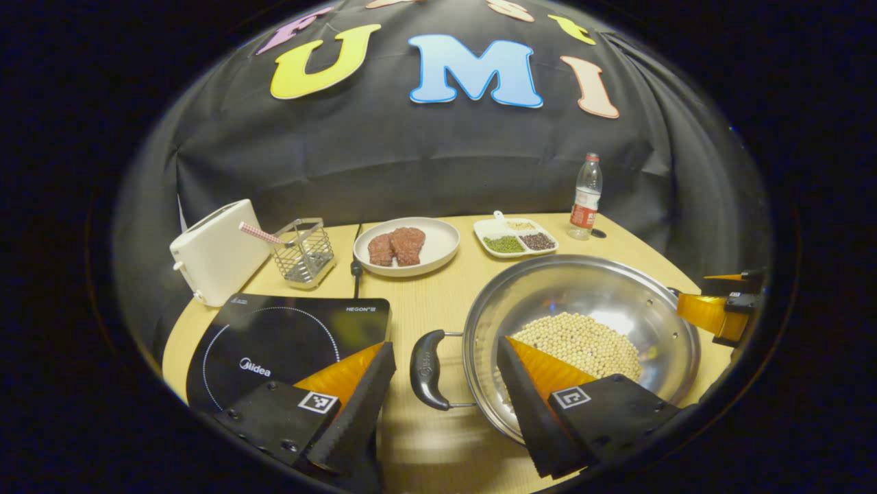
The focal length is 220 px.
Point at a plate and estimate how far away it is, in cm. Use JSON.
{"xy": [440, 248], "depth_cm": 44.1}
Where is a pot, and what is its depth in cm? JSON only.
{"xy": [586, 285], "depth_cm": 23.7}
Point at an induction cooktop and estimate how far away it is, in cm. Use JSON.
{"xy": [275, 338], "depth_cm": 17.7}
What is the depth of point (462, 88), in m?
0.407
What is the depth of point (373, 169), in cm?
51.0
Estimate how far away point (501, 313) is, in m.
0.215
